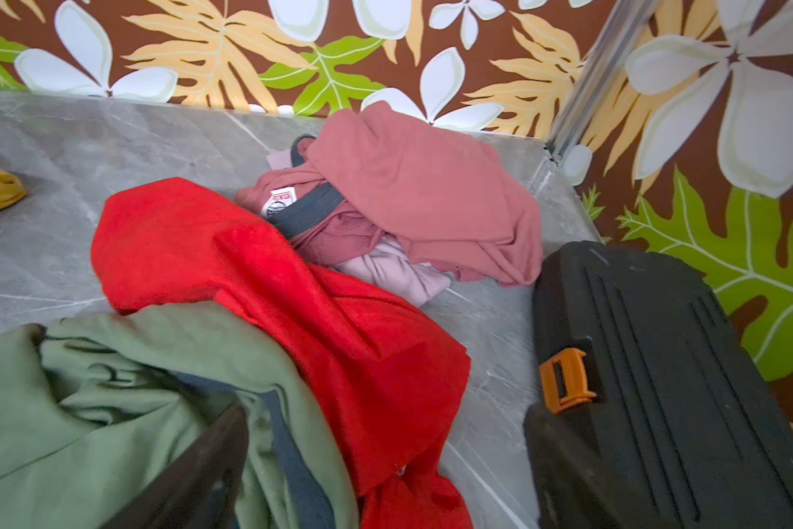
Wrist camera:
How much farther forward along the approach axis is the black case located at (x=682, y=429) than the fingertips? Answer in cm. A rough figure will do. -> approx. 7 cm
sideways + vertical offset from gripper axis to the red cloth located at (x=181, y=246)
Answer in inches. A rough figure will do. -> 6 in to the left, 1 in down
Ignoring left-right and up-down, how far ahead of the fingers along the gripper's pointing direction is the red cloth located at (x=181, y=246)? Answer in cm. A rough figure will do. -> approx. 15 cm
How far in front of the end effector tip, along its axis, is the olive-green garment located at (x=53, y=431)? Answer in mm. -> approx. 52 mm
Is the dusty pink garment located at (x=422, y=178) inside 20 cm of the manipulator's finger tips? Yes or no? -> no
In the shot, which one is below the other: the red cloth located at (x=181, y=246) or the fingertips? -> the fingertips
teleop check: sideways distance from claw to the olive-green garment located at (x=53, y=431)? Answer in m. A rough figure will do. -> 0.18 m to the left
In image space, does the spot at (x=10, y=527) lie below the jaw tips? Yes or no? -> yes
